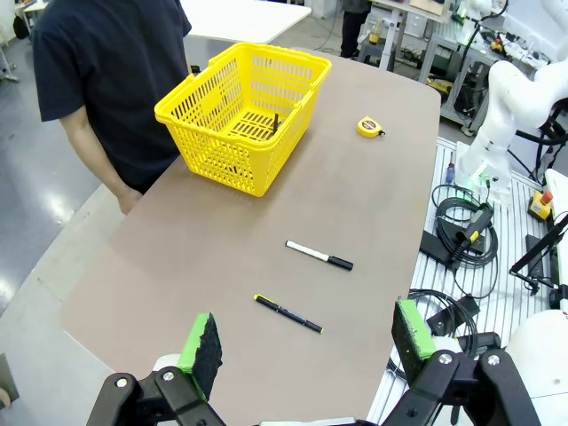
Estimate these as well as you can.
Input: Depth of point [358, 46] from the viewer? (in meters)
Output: 2.661
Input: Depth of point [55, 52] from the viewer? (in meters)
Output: 0.475
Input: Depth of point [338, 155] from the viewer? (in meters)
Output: 0.775
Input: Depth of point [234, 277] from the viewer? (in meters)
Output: 0.581
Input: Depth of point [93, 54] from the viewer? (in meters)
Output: 0.536
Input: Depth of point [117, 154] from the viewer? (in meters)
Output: 0.743
